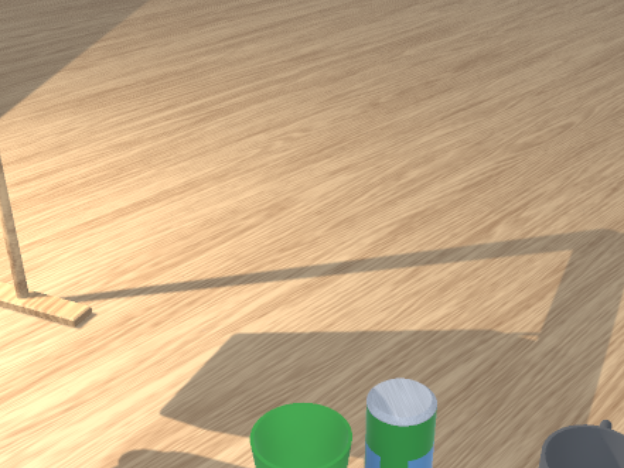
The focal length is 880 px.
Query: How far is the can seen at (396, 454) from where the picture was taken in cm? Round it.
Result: 64 centimeters
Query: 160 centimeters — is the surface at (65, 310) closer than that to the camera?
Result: yes
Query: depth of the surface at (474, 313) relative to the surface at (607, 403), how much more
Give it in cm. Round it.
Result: 14 centimeters
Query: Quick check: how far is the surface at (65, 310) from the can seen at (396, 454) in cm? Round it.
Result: 47 centimeters
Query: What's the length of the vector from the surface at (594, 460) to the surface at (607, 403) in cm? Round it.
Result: 14 centimeters
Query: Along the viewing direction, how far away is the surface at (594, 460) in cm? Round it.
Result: 71 centimeters
